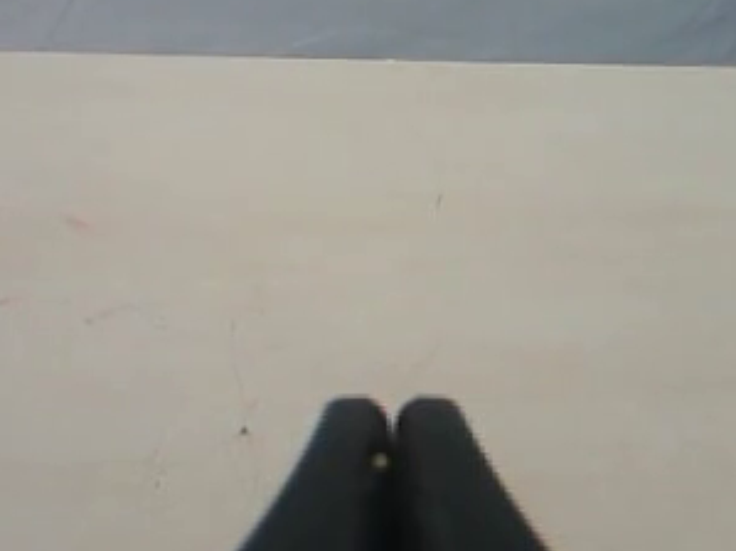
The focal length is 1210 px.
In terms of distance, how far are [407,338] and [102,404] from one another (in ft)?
0.391

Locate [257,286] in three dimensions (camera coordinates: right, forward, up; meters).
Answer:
(-0.045, 0.498, -0.004)

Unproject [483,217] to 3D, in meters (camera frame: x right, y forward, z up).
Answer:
(0.054, 0.560, 0.027)

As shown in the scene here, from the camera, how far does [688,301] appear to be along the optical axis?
0.517 m

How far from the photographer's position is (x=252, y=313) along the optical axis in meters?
0.481

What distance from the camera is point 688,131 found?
26.00 inches

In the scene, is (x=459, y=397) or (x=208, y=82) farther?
(x=208, y=82)

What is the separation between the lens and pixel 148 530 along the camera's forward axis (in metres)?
0.382

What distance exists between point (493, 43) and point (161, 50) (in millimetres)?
217

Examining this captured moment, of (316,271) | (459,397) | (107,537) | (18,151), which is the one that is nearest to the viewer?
(107,537)

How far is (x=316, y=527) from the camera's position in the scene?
3.61 inches

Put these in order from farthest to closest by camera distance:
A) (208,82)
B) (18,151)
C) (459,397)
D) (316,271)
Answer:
1. (208,82)
2. (18,151)
3. (316,271)
4. (459,397)

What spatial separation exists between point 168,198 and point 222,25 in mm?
228

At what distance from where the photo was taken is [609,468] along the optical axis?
0.423m

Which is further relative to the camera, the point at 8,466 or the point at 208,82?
the point at 208,82

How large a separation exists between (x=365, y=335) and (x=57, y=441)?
0.406 ft

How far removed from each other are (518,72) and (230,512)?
0.400 meters

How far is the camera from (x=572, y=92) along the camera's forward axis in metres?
0.693

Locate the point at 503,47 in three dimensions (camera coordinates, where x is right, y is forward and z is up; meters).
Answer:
(0.090, 0.793, 0.151)

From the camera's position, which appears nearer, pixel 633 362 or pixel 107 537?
pixel 107 537

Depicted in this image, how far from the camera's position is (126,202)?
545 millimetres

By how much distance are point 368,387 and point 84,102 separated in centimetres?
26.6

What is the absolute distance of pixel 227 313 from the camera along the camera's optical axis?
1.573 ft
